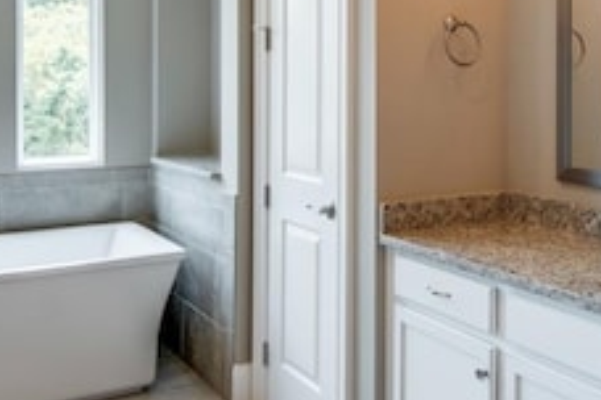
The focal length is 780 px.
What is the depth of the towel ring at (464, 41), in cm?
269.9
